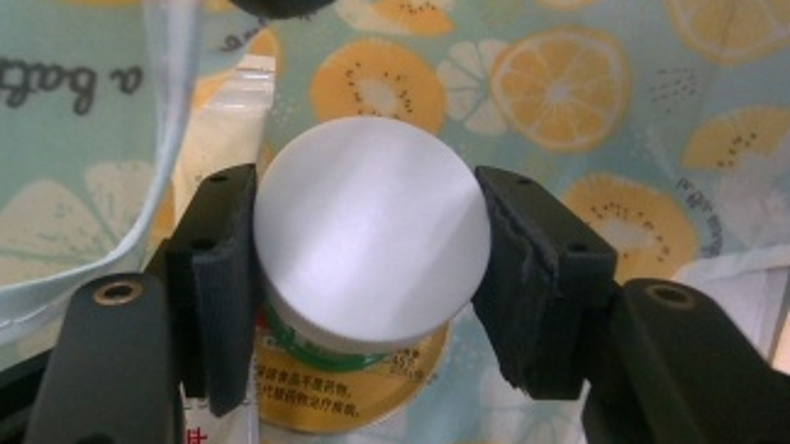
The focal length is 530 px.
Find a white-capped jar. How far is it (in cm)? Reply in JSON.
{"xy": [369, 225], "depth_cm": 8.1}
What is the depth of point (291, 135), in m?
0.183
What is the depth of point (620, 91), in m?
0.188
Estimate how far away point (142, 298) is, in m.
0.073
